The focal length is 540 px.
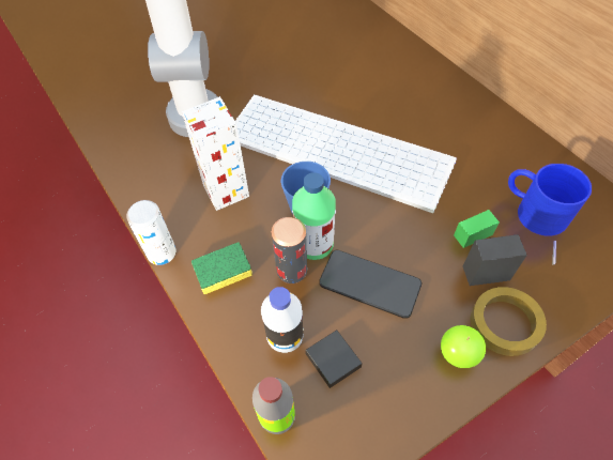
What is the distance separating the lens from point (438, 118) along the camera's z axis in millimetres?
1123

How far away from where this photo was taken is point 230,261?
3.030 ft

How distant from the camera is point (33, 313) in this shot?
5.334ft

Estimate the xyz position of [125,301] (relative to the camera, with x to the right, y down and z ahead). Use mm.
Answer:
(-562, 222, 1647)

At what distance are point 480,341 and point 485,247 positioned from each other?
0.143 m

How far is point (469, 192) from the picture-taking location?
3.363 feet

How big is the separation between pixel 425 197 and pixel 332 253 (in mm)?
200

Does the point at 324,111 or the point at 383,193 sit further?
the point at 324,111

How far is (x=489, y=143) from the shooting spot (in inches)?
42.68

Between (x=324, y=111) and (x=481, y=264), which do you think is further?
(x=324, y=111)

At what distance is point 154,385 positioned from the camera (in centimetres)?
150.7

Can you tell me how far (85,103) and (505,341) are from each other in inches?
38.01

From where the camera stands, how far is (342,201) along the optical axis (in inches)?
40.11

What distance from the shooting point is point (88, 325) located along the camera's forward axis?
63.15 inches

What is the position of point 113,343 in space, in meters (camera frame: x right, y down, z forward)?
(-0.573, 0.340, 1.573)

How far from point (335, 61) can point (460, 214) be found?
46.1 centimetres

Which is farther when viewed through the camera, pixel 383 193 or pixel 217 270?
pixel 383 193
